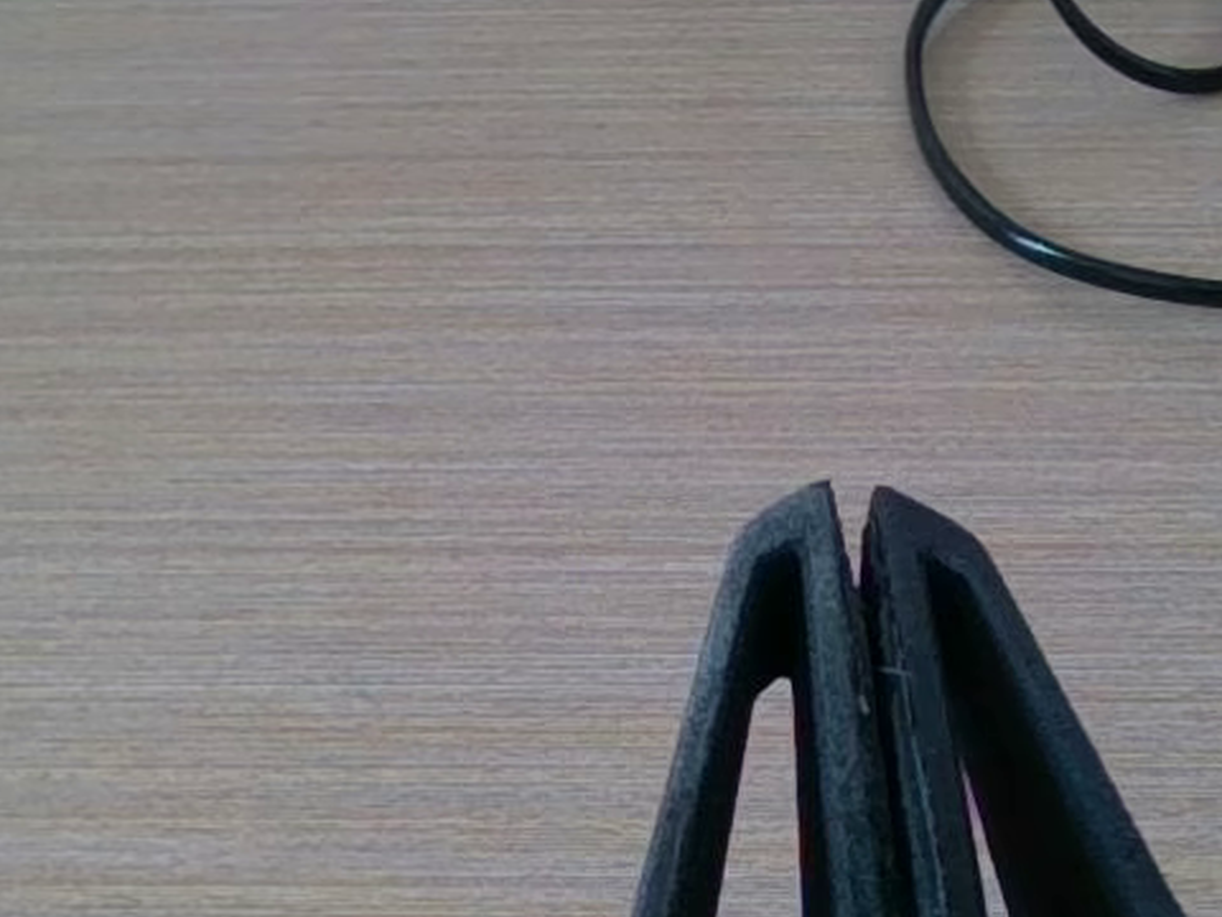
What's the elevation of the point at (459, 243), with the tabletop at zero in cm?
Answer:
0.0cm.
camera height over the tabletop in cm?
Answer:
18.0cm.
